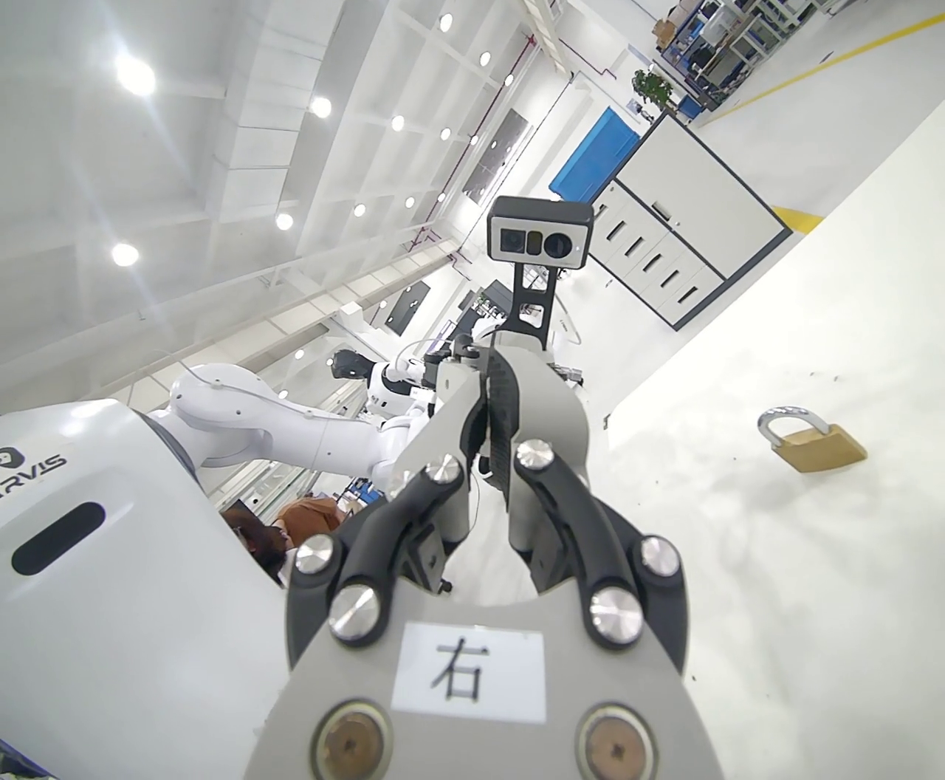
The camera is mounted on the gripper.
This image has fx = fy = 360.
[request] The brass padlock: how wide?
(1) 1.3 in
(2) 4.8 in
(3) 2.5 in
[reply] (3) 2.5 in
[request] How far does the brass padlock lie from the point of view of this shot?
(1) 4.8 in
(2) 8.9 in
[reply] (2) 8.9 in
